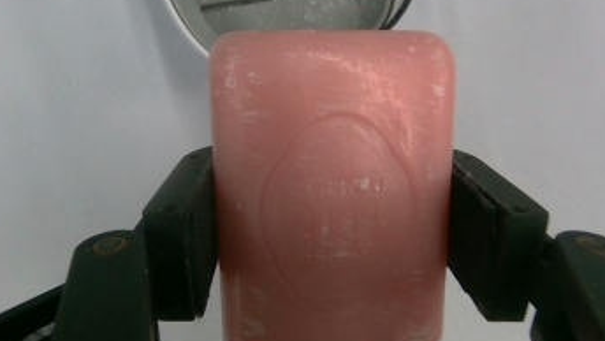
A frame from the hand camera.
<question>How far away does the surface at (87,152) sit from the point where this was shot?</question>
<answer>The surface at (87,152) sits about 16.8 cm away.</answer>
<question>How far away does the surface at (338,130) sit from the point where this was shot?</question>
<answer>The surface at (338,130) sits about 7.8 cm away.</answer>
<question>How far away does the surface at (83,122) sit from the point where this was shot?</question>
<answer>The surface at (83,122) sits about 16.6 cm away.</answer>
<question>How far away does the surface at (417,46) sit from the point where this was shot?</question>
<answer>The surface at (417,46) sits about 7.9 cm away.</answer>
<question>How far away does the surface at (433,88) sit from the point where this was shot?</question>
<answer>The surface at (433,88) sits about 8.0 cm away.</answer>
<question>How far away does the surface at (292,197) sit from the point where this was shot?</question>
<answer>The surface at (292,197) sits about 8.1 cm away.</answer>
